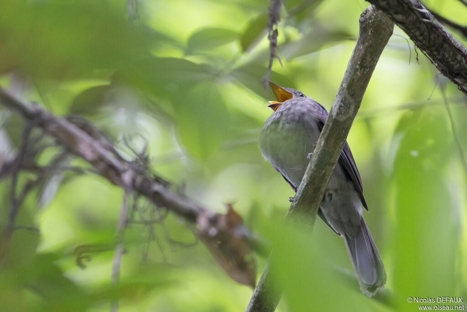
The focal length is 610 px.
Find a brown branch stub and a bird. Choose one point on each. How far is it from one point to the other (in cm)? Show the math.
Brown branch stub: pixel (228, 244), depth ~ 56.9 cm
Bird: pixel (341, 187), depth ~ 65.0 cm
Offset in the image plane ~ 13.0 cm
Depth offset = 65.0 - 56.9 = 8.1 cm
Total distance = sqrt(offset in the image plane**2 + depth offset**2) = sqrt(13.0**2 + 8.1**2) = 15.3 cm
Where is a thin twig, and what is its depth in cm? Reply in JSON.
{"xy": [15, 177], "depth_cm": 53.2}
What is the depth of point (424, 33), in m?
0.406
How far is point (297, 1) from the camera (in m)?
0.546
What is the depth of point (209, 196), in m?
0.833
